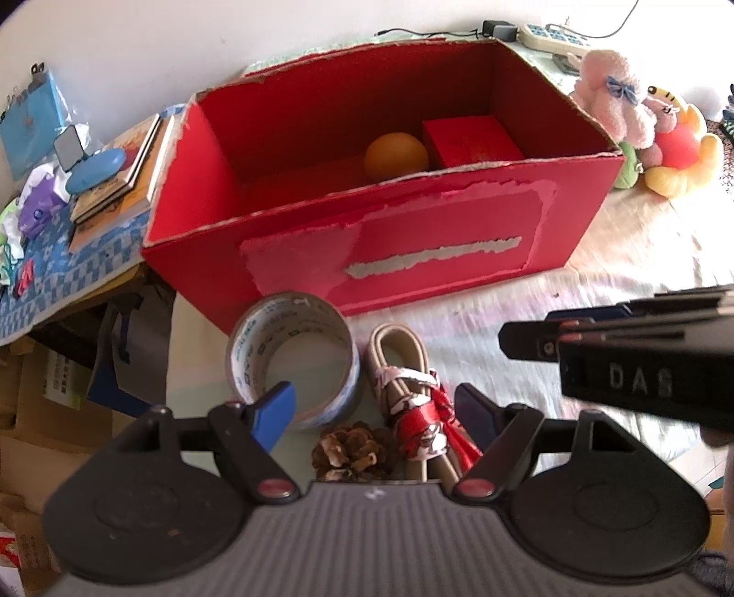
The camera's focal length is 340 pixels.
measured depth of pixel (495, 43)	0.244 m
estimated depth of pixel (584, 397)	0.087 m
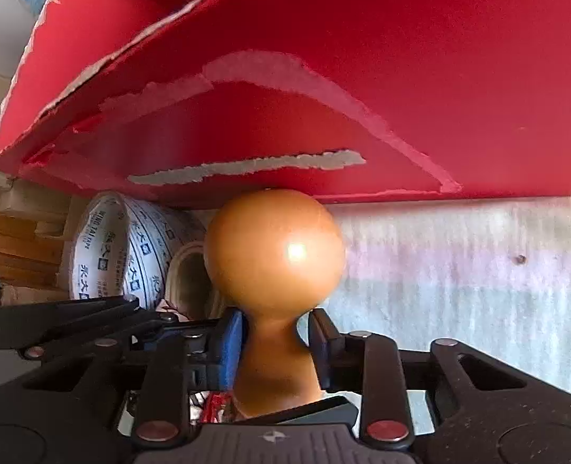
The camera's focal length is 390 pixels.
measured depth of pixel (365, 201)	0.173 m
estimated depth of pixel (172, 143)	0.126 m
